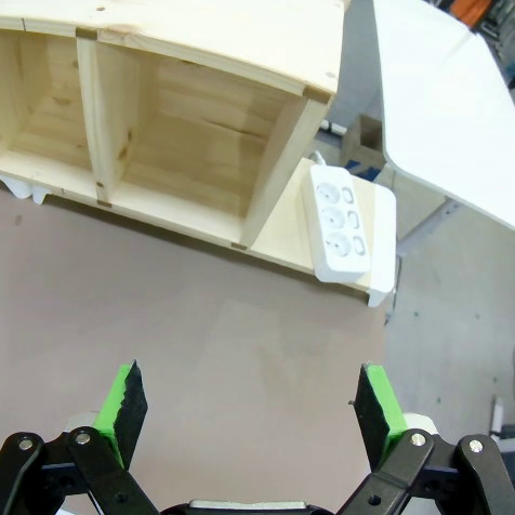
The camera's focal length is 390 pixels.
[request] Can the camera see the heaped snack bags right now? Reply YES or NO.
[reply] NO
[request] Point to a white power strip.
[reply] [337, 218]
